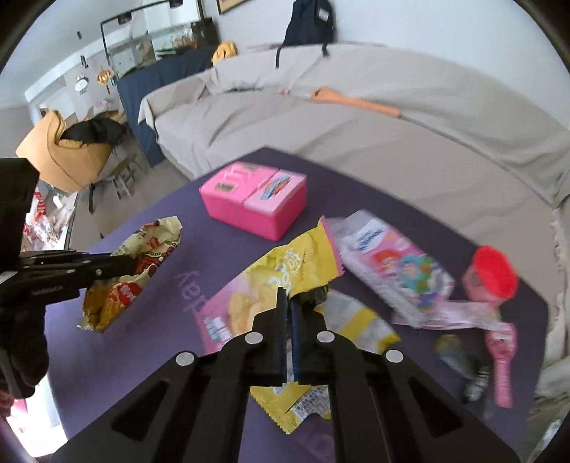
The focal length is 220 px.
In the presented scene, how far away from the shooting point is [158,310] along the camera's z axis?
7.33 inches

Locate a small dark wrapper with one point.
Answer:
[459, 360]

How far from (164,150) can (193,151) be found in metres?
0.971

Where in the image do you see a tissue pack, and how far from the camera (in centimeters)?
[395, 260], 18.3 centimeters

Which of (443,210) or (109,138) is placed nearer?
(443,210)

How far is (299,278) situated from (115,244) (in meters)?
0.295

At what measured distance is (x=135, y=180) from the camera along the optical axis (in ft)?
5.006

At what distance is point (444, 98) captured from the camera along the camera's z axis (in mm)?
472

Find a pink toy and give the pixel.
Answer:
(502, 360)

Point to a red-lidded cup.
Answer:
(491, 278)

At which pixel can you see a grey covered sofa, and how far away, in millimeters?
(356, 135), 490 millimeters

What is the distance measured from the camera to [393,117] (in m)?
0.589

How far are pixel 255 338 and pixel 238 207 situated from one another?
173 mm

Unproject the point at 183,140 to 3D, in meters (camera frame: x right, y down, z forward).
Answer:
(-0.452, -0.441, 0.828)

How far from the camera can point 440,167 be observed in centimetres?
37.6

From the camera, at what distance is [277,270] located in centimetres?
13.3

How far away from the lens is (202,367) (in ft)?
0.215

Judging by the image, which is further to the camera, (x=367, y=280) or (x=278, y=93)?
(x=278, y=93)

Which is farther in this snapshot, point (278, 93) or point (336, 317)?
point (278, 93)

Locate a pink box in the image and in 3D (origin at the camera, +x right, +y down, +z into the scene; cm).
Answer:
(253, 203), at (-3.2, -3.6, 21.8)

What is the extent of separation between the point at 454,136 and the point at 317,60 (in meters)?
0.679

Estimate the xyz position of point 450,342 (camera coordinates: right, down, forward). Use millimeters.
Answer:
(145, 90, 137)

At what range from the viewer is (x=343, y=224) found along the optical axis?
0.234m
